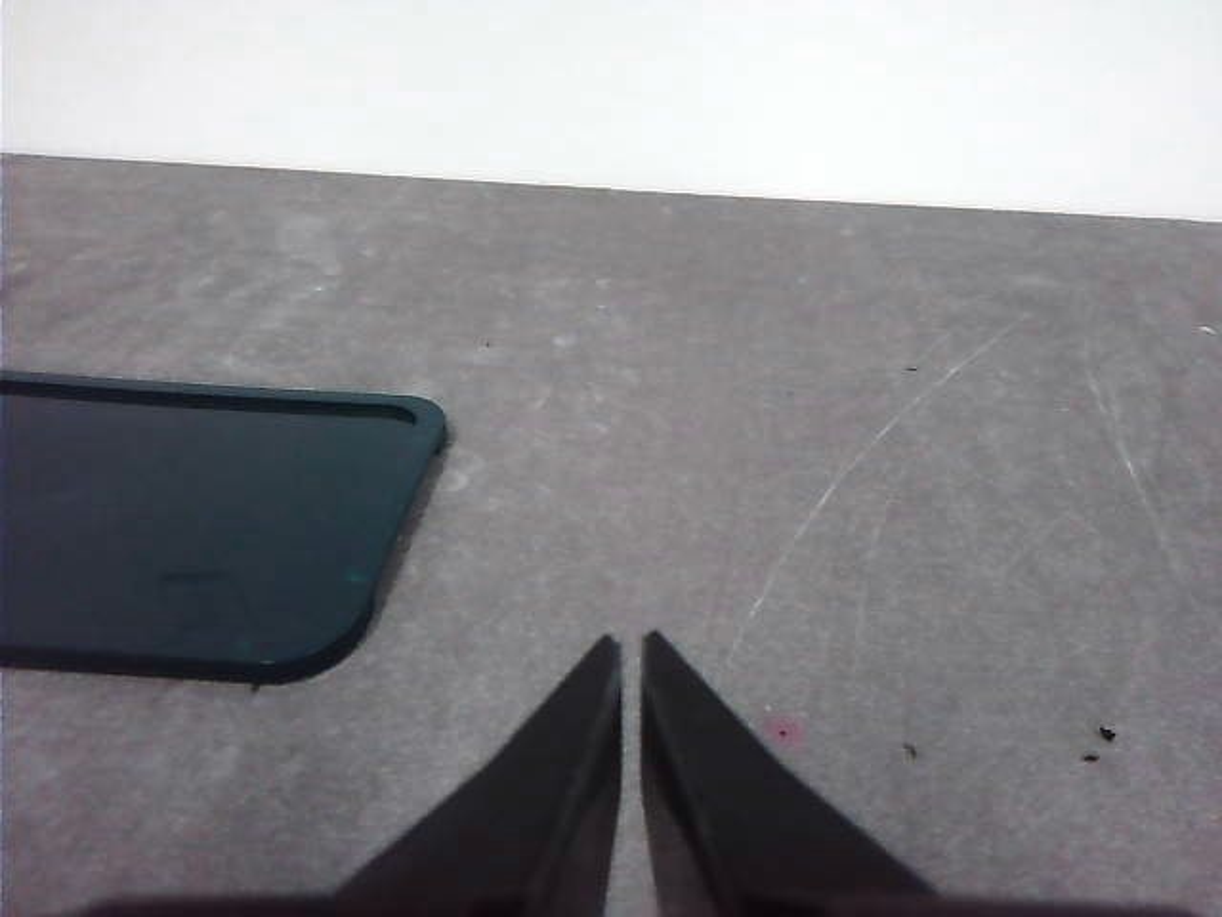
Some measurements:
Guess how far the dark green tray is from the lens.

Estimated at 0.316 meters.

